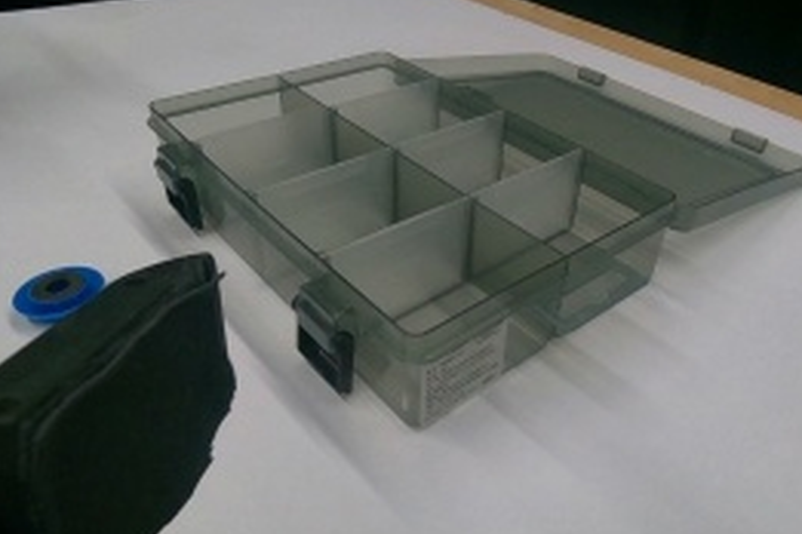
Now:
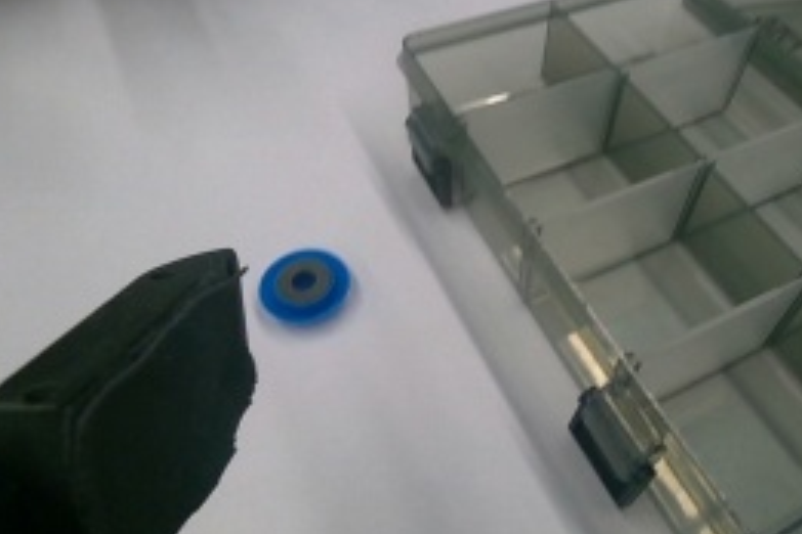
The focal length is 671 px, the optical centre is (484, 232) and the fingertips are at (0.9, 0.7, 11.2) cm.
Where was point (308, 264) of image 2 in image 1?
[61, 275]
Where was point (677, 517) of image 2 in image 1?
[384, 382]
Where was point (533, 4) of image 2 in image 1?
[263, 78]
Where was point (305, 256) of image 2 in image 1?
[60, 271]
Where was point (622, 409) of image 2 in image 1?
[317, 298]
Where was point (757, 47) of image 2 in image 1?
[444, 94]
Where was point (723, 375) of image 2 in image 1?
[433, 304]
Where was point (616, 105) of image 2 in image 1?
[334, 137]
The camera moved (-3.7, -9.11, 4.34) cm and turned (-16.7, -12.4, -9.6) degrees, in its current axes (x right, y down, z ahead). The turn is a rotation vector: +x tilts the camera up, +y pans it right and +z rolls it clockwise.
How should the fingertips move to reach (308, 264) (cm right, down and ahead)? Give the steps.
Match in image 1: (61, 275)
Lens distortion: small
Corrected for the turn = (61, 275) rotated by (16.7, 12.4, 9.6) degrees = (246, 27)
Disparity in y = 27 - 264 = -237 px
Pixels from centre = 27 - 232 = -205 px
Depth = (focal length × move down - pixels from centre × move ahead) / disparity = (671 × (-9.11) - (-205) × 4.34) / (-237) = (-6112.81 - (-889.7)) / (-237) = -5223.11 / (-237) = 22.0 cm
Right of the camera = (x - centre x) × depth / focal length = (308 - 484) × 22.0 / 671 = -5.8 cm
Down from the camera = (y - centre y) × depth / focal length = (264 - 232) × 22.0 / 671 = 1.0 cm
Offset = (right, down, depth) - fingertips = (-5.8, 1.0, 22.0) - (0.9, 0.7, 11.2) = (-6.7, 0.3, 10.8) cm
Between the fingers? no
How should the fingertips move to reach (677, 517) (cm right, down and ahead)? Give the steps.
Match in image 1: (384, 382)
Lens distortion: small
Corrected for the turn = (384, 382) rotated by (16.7, 12.4, 9.6) degrees = (524, 177)
Disparity in y = 177 - 517 = -340 px
Pixels from centre = 177 - 232 = -55 px
Depth = (focal length × move down - pixels from centre × move ahead) / disparity = (671 × (-9.11) - (-55) × 4.34) / (-340) = (-6112.81 - (-238.7)) / (-340) = -5874.11 / (-340) = 17.3 cm
Right of the camera = (x - centre x) × depth / focal length = (677 - 484) × 17.3 / 671 = 5.0 cm
Down from the camera = (y - centre y) × depth / focal length = (517 - 232) × 17.3 / 671 = 7.3 cm
Offset = (right, down, depth) - fingertips = (5.0, 7.3, 17.3) - (0.9, 0.7, 11.2) = (4.1, 6.6, 6.1) cm
Between the fingers? no
